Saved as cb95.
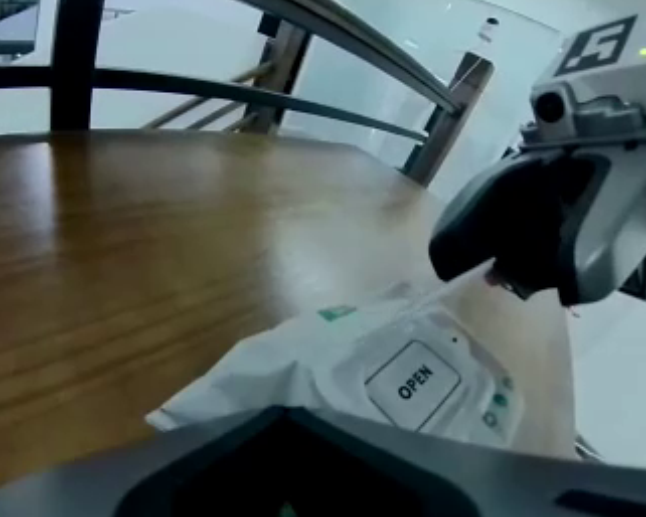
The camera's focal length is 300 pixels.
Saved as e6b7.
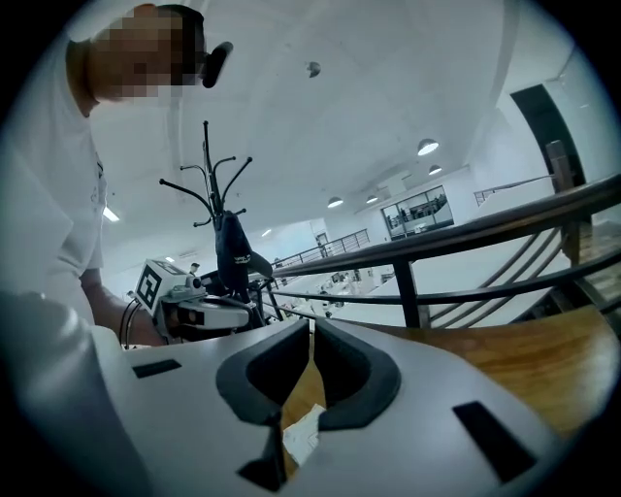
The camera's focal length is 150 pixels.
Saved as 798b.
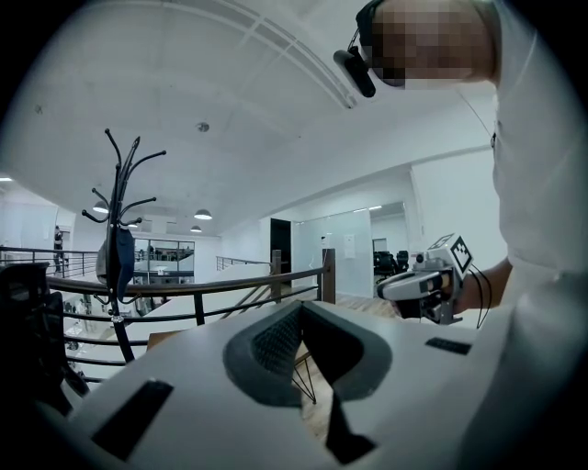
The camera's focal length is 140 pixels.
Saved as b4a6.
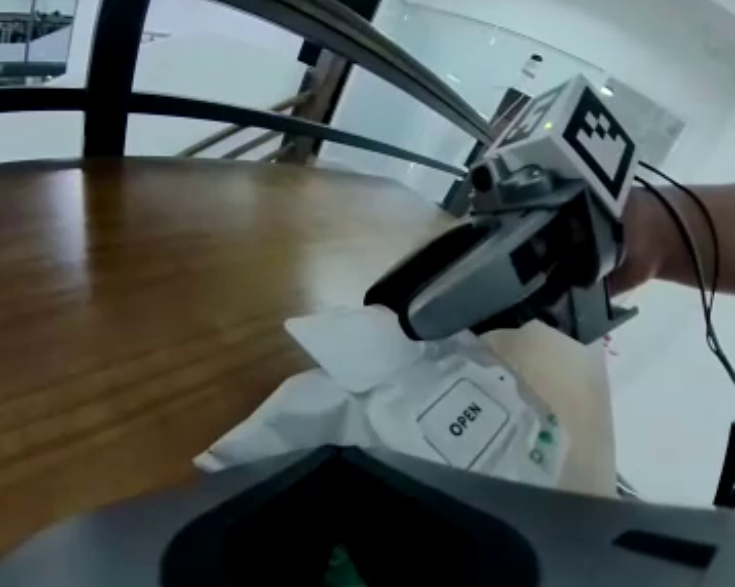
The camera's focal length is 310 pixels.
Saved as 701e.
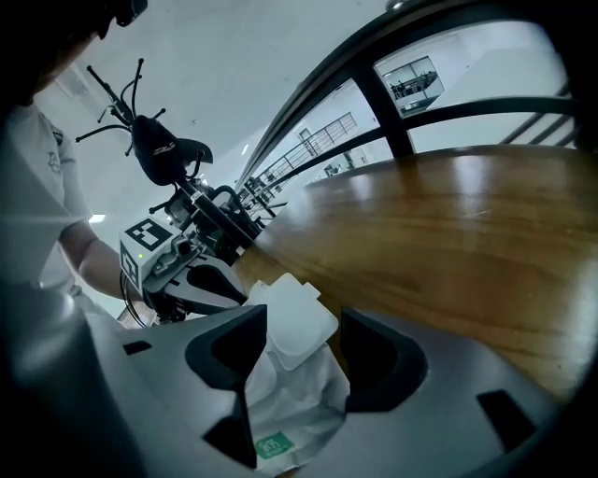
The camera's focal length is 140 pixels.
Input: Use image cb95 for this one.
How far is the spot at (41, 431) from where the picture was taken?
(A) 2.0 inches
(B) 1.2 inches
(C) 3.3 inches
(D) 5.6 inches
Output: (C)
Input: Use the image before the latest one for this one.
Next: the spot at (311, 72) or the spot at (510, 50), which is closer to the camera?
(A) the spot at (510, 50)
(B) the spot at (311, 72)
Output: (B)
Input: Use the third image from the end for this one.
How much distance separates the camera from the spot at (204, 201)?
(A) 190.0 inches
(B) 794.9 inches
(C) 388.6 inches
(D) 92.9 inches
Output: (A)
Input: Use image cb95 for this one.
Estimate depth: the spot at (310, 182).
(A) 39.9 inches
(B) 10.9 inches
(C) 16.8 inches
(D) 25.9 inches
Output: (C)
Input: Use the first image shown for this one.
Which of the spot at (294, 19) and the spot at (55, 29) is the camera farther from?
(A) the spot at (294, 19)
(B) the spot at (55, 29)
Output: (A)
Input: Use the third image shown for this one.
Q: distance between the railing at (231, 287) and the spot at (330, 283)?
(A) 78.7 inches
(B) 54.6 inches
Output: (B)
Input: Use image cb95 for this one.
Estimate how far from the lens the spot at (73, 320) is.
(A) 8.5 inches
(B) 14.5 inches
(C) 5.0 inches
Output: (C)
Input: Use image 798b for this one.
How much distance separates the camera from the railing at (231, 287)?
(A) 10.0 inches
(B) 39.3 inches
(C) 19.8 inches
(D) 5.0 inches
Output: (B)
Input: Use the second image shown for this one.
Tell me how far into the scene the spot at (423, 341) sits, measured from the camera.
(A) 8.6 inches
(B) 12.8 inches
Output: (B)
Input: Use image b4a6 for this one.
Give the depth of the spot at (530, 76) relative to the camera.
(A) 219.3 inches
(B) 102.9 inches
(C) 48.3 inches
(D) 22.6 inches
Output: (C)
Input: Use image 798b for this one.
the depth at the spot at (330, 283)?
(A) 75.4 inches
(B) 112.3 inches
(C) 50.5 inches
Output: (A)
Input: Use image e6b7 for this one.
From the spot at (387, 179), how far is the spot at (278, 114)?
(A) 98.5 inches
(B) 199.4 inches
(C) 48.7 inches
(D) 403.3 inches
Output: (B)
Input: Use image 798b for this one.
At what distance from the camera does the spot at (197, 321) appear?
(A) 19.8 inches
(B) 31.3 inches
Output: (B)
